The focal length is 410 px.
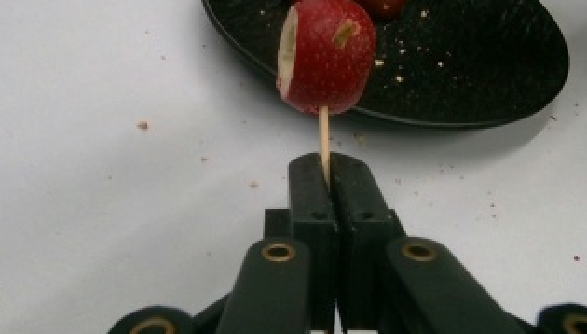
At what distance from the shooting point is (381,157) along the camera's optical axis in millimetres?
184

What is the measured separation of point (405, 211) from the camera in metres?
0.168

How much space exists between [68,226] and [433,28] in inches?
8.61

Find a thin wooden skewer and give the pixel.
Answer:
[321,137]

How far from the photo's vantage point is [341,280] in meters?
0.082

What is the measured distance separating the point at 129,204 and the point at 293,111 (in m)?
0.086

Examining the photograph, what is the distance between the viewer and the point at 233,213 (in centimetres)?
15.5

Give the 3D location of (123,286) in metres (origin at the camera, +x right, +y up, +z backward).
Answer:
(-0.056, -0.039, -0.132)

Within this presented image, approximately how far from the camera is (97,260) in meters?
0.136

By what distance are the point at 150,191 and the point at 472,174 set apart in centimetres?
14.1

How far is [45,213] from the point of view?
14.4 cm

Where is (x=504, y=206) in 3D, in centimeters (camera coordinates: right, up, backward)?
(9.2, -1.7, -17.8)

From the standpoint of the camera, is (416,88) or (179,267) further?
(416,88)

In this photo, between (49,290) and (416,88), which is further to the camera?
(416,88)

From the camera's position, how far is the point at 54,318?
0.403 ft

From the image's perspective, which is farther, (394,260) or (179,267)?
(179,267)

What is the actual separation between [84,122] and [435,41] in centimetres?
19.0

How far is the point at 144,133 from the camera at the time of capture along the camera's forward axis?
0.173m
